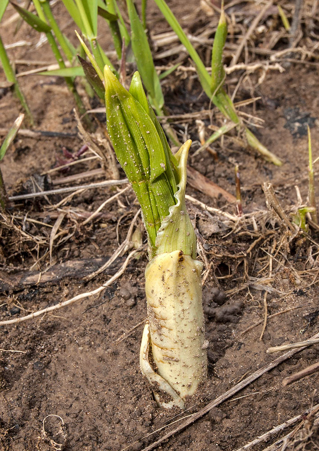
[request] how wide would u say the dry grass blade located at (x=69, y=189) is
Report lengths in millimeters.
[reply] 3
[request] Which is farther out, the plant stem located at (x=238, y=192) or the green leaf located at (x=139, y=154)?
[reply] plant stem
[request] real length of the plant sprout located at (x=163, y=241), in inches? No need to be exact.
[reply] 5
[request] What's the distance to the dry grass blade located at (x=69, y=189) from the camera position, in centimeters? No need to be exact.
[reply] 37
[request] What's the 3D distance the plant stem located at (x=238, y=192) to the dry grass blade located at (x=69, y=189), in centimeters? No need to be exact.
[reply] 10
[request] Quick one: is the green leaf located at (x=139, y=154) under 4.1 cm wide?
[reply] yes
